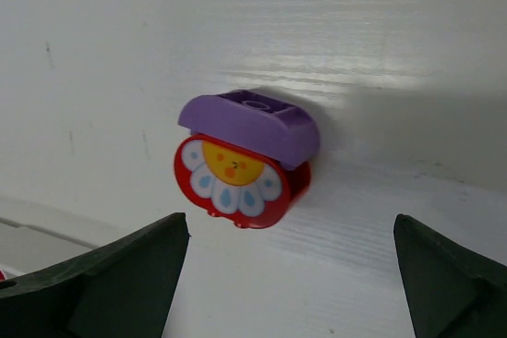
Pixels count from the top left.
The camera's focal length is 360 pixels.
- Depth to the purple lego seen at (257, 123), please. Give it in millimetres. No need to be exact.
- Roughly 156 mm.
